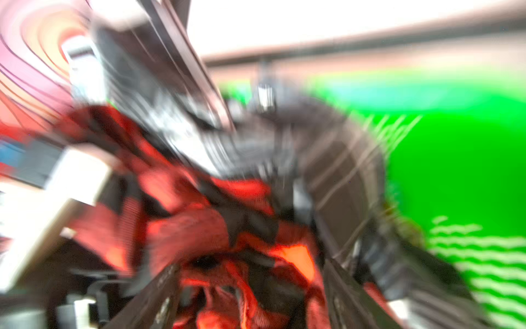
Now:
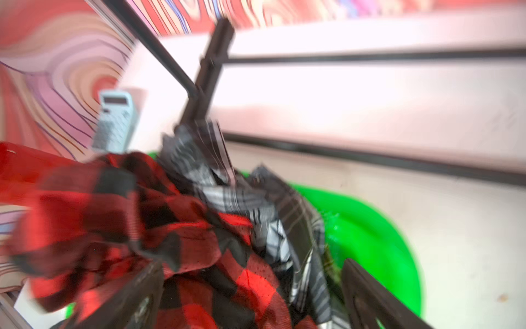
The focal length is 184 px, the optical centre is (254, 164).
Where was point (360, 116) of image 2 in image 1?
out of view
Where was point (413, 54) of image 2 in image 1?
out of view
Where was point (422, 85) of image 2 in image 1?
out of view
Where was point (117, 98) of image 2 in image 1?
[81, 48]
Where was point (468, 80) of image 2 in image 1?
out of view
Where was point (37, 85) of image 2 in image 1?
out of view
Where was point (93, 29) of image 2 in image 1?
out of view
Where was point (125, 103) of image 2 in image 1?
[90, 52]
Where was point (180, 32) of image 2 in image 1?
out of view
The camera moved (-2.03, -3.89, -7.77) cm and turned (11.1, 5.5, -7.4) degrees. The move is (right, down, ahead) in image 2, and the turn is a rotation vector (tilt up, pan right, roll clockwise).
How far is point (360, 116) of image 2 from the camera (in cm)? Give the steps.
Match in image 1: out of view, so can't triangulate
Estimated depth ≈ 29.2 cm
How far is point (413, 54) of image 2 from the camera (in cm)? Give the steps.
Match in image 1: out of view, so can't triangulate
Estimated depth ≈ 27.0 cm
